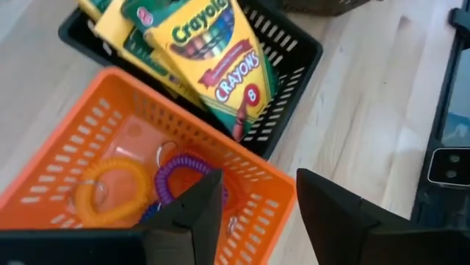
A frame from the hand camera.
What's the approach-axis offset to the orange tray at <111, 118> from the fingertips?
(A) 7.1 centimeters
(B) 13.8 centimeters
(A) 7.1 centimeters
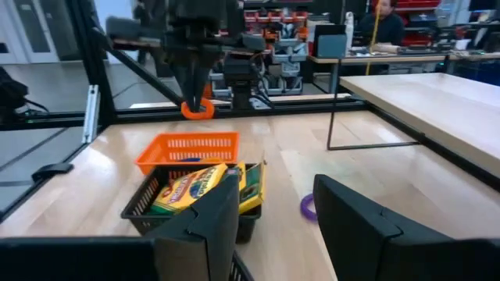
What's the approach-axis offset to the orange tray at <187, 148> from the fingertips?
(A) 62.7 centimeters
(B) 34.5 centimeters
(B) 34.5 centimeters
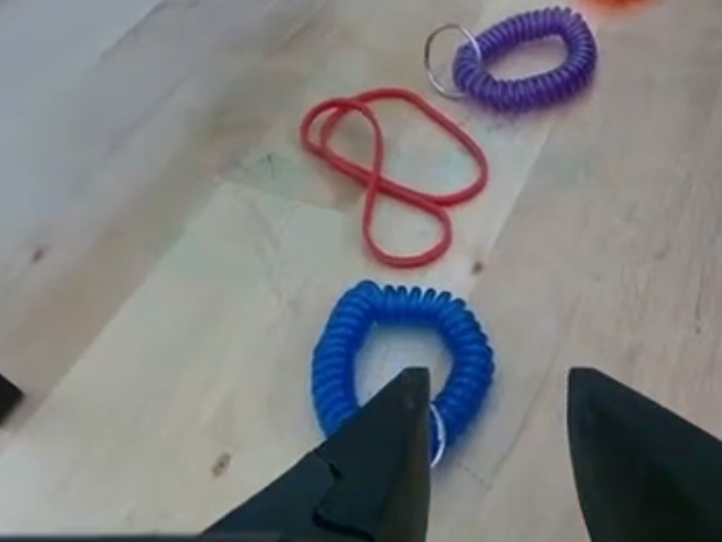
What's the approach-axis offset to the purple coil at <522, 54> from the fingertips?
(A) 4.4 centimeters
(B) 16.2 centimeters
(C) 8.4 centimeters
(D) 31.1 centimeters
(B) 16.2 centimeters
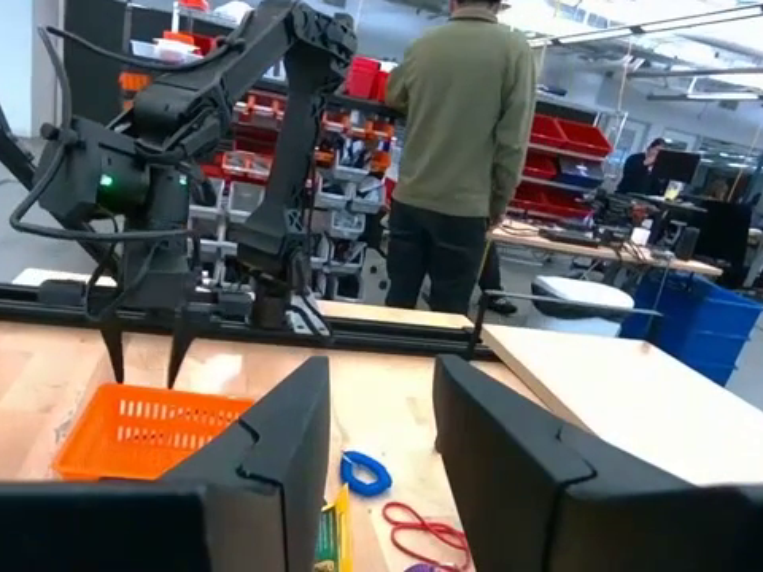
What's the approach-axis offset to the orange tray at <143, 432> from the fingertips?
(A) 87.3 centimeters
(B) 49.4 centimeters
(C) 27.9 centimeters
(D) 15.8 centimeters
(C) 27.9 centimeters
